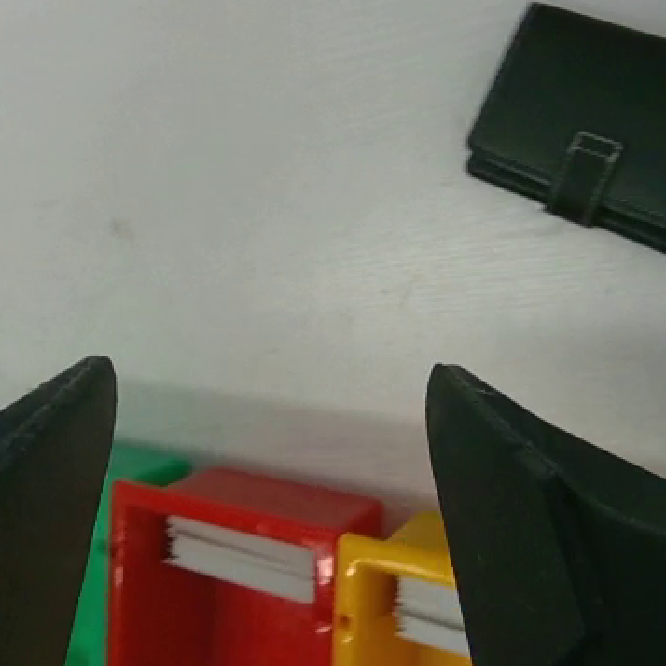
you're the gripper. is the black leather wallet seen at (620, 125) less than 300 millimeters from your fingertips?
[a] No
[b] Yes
b
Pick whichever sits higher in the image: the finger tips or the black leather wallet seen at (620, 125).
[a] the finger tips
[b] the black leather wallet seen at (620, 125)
b
